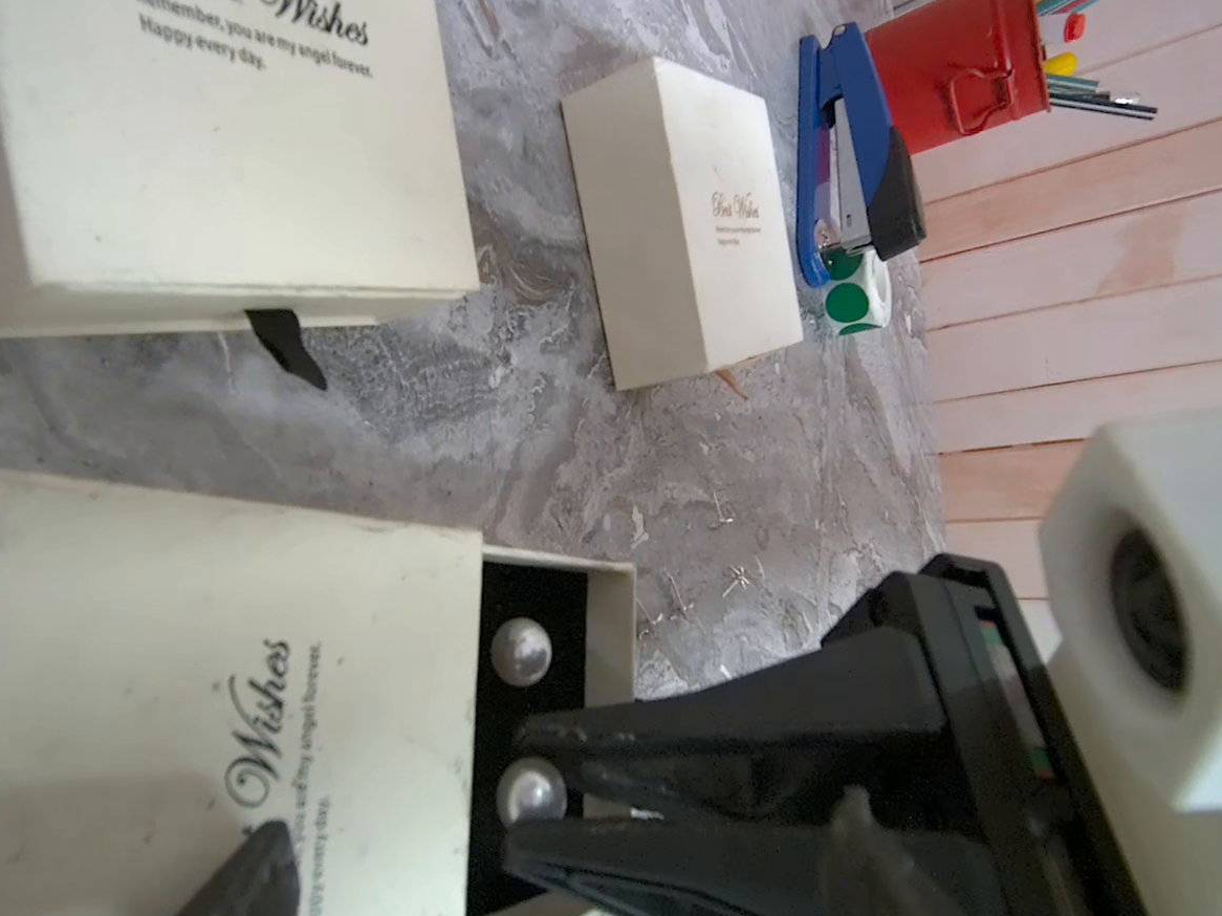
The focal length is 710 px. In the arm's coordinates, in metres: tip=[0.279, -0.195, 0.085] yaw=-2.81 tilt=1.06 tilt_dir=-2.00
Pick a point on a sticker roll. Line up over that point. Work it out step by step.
Sticker roll: at (852, 303)
Spot straight below the gripper: (405, 799)
Error right in the image ~ 0.328 m
Error up in the image ~ 0.190 m
Image right, in the arm's axes = (cos(yaw), sin(yaw)) = (cos(-2.81), sin(-2.81)) = (-0.946, -0.326)
Image up, in the arm's axes = (-sin(yaw), cos(yaw)) = (0.326, -0.946)
Move = error right * image right + error up * image up = 0.328 * (-0.946, -0.326) + 0.190 * (0.326, -0.946) = (-0.248, -0.287) m
Target = tip + move = (0.279, -0.195) + (-0.248, -0.287) = (0.031, -0.482) m
Length of the move = sqrt((-0.248)**2 + (-0.287)**2) = 0.379 m
Lined up to begin with (within 0.02 m)? 0.379 >= 0.02, so no
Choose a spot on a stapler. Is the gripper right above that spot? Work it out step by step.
Stapler: at (858, 158)
Spot straight below the gripper: (405, 799)
Error right in the image ~ 0.297 m
Error up in the image ~ 0.255 m
Image right, in the arm's axes = (cos(yaw), sin(yaw)) = (cos(-2.81), sin(-2.81)) = (-0.946, -0.326)
Image up, in the arm's axes = (-sin(yaw), cos(yaw)) = (0.326, -0.946)
Move = error right * image right + error up * image up = 0.297 * (-0.946, -0.326) + 0.255 * (0.326, -0.946) = (-0.198, -0.338) m
Target = tip + move = (0.279, -0.195) + (-0.198, -0.338) = (0.081, -0.533) m
Length of the move = sqrt((-0.198)**2 + (-0.338)**2) = 0.392 m
Lined up (within 0.02 m)? 0.392 >= 0.02, so no
